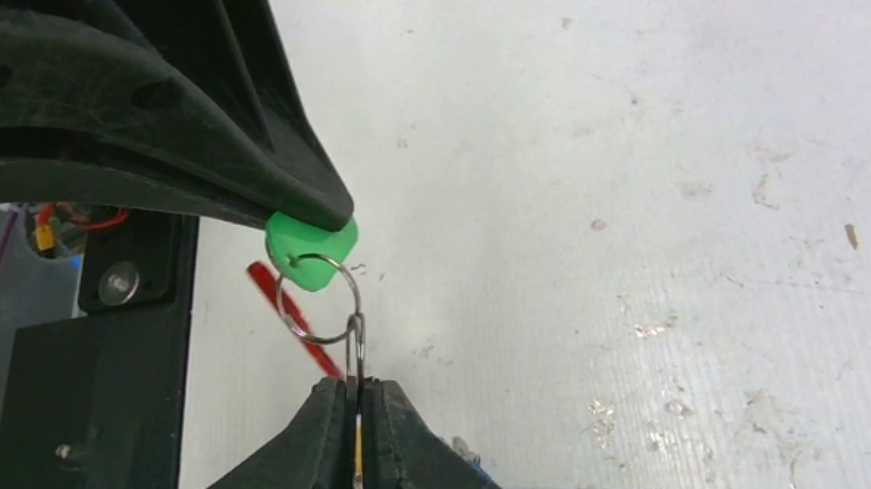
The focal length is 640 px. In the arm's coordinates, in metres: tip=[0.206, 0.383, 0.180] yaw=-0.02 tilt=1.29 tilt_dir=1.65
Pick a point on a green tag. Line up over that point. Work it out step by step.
Green tag: at (294, 240)
Where the gripper would land: (357, 394)
Offset right in the image ≈ -0.013 m
Offset up in the image ≈ 0.038 m
Image right, in the arm's axes = (cos(yaw), sin(yaw)) = (cos(-0.02), sin(-0.02)) = (1.000, -0.020)
Image up, in the arm's axes = (-sin(yaw), cos(yaw)) = (0.020, 1.000)
Move = offset right × image right + offset up × image up = -0.013 × (1.000, -0.020) + 0.038 × (0.020, 1.000) = (-0.012, 0.038) m
New position = tip + move = (0.206, 0.383) + (-0.012, 0.038) = (0.194, 0.421) m
Distance to move = √((-0.012)² + 0.038²) = 0.040 m
Lined up before moving (within 0.02 m)? 0.040 ≥ 0.02, so no
